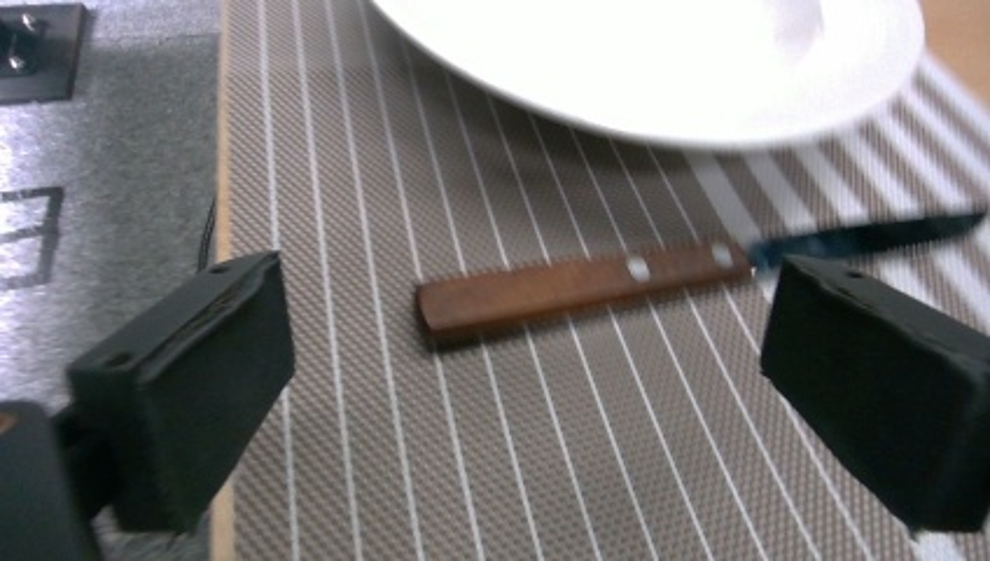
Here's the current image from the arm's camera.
[request] What gripper opening do I need for the brown wooden handle at [482, 305]?
[reply] roughly 1.4 cm
[request] Between the brown wooden handle at [482, 305] and the white plate at [685, 73], which is nearer the lens?
[reply] the brown wooden handle
[request] What is the direct line distance between the white plate at [685, 73] and the striped placemat at [591, 438]?
[reply] roughly 14.4 cm
